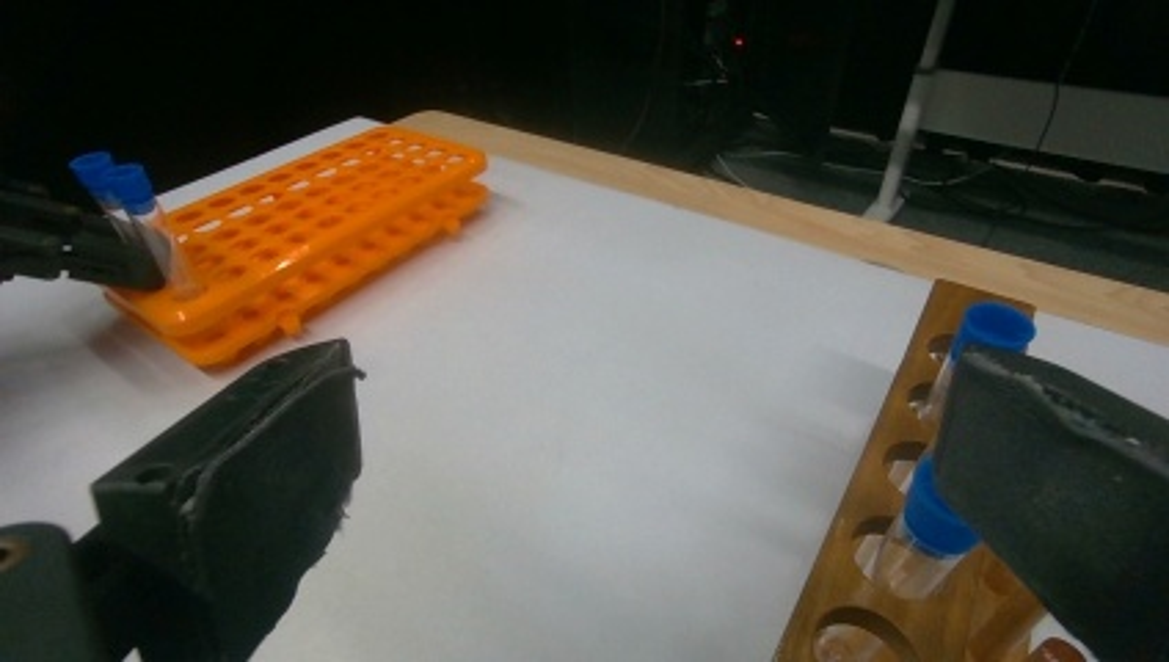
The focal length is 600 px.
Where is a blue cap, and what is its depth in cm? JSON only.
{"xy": [944, 536], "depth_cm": 11.9}
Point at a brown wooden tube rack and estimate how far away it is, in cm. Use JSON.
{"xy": [922, 627], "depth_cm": 13.6}
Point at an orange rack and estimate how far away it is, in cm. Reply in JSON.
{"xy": [285, 241], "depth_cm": 36.0}
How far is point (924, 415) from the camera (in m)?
0.18
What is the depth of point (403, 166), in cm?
43.5
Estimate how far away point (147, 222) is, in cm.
28.7
